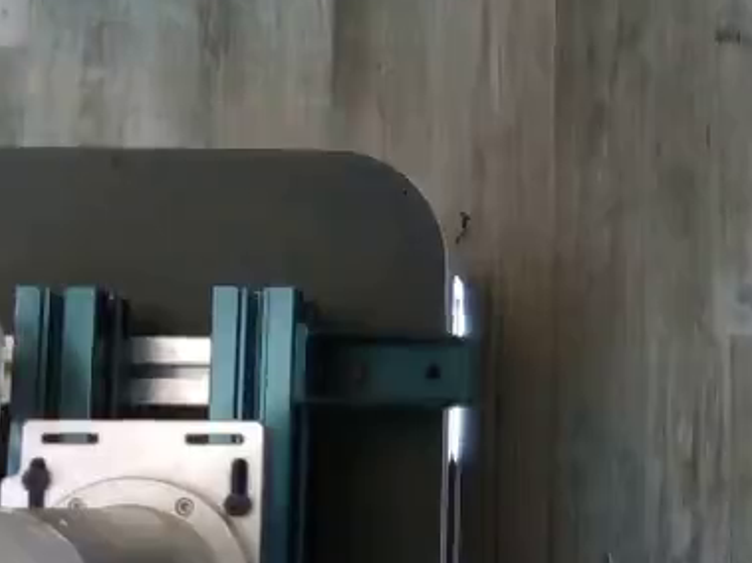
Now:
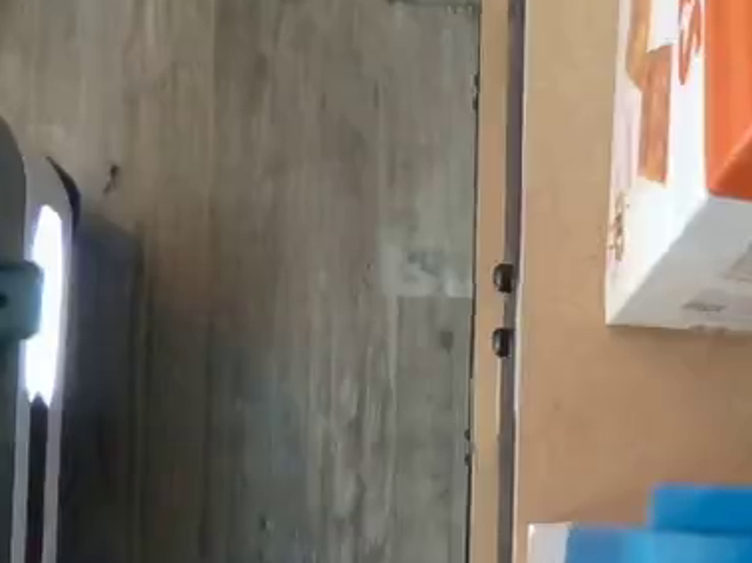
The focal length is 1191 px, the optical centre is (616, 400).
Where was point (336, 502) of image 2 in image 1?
[673, 542]
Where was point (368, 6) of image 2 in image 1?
[700, 48]
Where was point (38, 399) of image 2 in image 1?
[452, 460]
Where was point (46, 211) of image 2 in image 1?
[456, 281]
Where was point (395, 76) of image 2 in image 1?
[727, 116]
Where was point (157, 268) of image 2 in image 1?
[505, 313]
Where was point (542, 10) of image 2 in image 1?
out of view
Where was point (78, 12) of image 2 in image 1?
[429, 69]
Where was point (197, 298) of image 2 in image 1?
[541, 341]
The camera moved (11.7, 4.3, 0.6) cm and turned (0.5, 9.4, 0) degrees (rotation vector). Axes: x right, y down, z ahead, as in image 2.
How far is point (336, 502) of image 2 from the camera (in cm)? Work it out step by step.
In image 1: (673, 542)
Lens distortion: small
Without the rotation = (673, 542) rotated by (-0.5, -9.4, 0) degrees = (477, 553)
Disparity in x = 477 - 336 = 141 px
Pixels from centre = 477 - 616 = -139 px
Depth = (focal length * move right - pixels from centre * move ahead) / disparity = (1191 * 11.7 - (-139) * 0.6) / 141 = (13934.7 - (-83.4)) / 141 = 14018.1 / 141 = 99.4 cm
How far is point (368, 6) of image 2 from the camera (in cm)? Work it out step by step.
In image 1: (700, 48)
Lens distortion: small
Without the rotation = (700, 48) rotated by (-0.5, -9.4, 0) degrees = (504, 59)
Disparity in x = 504 - 368 = 136 px
Pixels from centre = 504 - 616 = -112 px
Depth = (focal length * move right - pixels from centre * move ahead) / disparity = (1191 * 11.7 - (-112) * 0.6) / 136 = (13934.7 - (-67.2)) / 136 = 14001.9 / 136 = 103.0 cm
